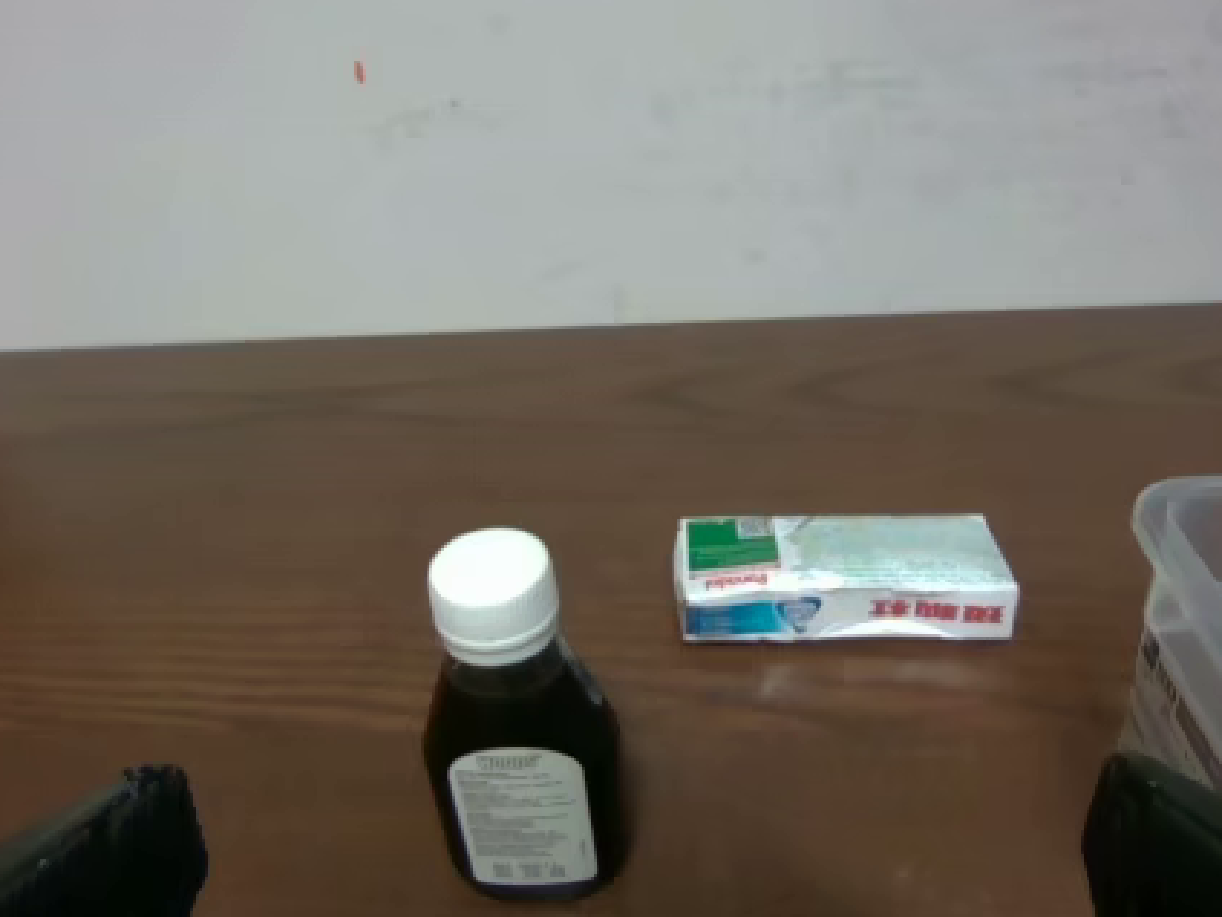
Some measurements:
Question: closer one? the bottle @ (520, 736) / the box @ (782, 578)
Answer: bottle

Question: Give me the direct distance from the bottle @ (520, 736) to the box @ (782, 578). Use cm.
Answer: 13.5

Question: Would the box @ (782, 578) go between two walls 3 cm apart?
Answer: No.

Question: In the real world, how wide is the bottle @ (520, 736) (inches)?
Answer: 1.9

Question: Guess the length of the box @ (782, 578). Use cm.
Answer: 11.9

